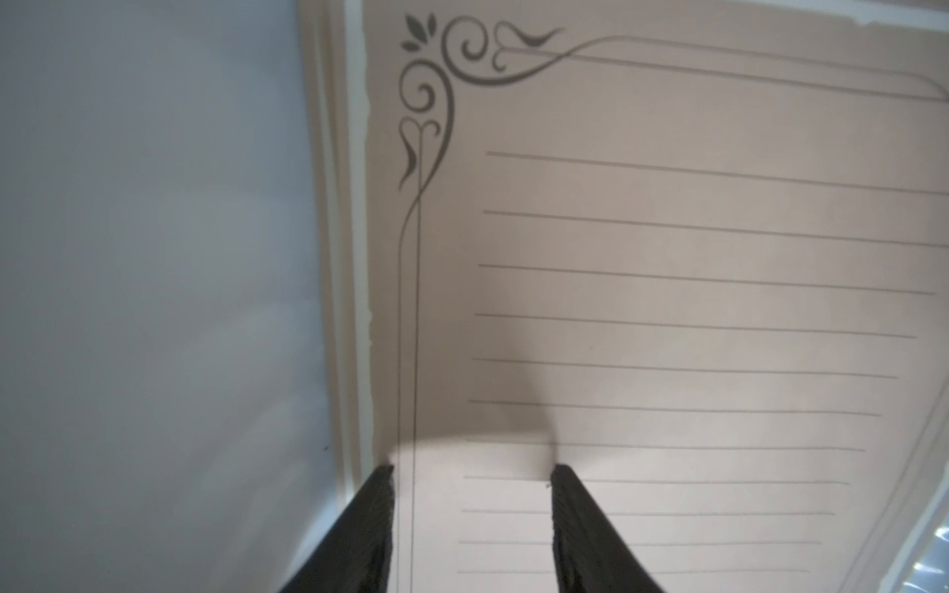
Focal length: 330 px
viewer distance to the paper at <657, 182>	3.0 in
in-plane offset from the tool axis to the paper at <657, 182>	1.7 in to the right, then 3.0 in up
